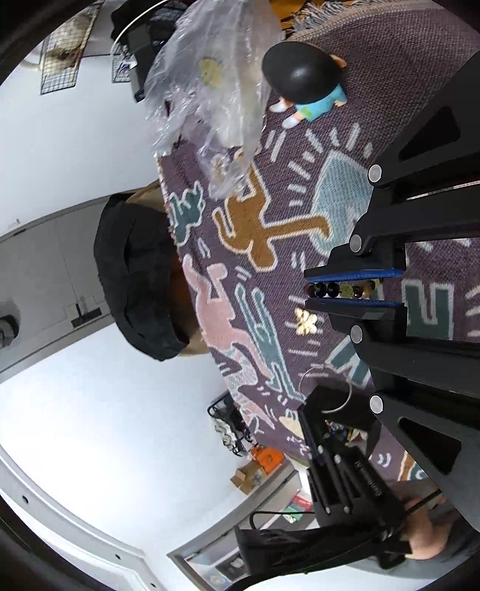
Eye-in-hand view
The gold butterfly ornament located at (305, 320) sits 29.8 cm from the camera.
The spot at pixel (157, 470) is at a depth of 139.7 cm.
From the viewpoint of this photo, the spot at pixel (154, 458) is 140.6 cm away.
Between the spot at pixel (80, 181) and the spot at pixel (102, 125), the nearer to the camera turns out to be the spot at pixel (102, 125).
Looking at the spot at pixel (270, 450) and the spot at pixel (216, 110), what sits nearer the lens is the spot at pixel (216, 110).
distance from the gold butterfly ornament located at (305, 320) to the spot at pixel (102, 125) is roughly 101.0 cm
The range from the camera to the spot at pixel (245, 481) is 187.8 cm.
